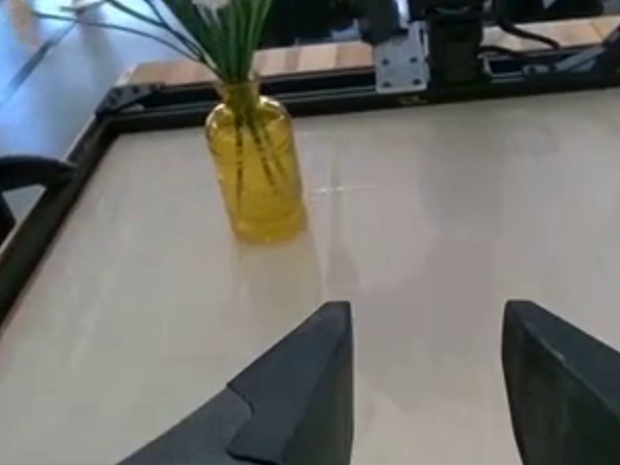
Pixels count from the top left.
Is the surface at (x=363, y=335) or is the surface at (x=540, y=38) the farther one from the camera? the surface at (x=540, y=38)
Is the surface at (x=405, y=283) or is the surface at (x=54, y=84) the farther one from the camera? the surface at (x=54, y=84)
Is the surface at (x=220, y=204) or is the surface at (x=102, y=113) the farther one from the camera? the surface at (x=102, y=113)
Report the depth value at the surface at (x=154, y=343). 46.9 cm
